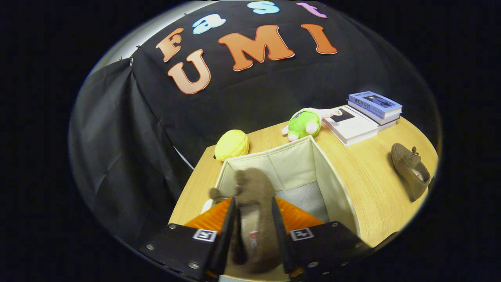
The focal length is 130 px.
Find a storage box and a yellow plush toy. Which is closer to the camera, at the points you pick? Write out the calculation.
Storage box: at (294, 163), depth: about 26.1 cm
Yellow plush toy: at (232, 146), depth: about 50.2 cm
Comparison: 26.1 < 50.2
Closer: storage box
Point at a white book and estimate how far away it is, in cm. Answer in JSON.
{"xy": [354, 128], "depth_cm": 36.3}
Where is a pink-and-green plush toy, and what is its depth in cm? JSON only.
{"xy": [305, 122], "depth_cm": 41.3}
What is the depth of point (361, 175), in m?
0.249
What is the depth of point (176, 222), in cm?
32.8
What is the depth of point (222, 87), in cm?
64.4
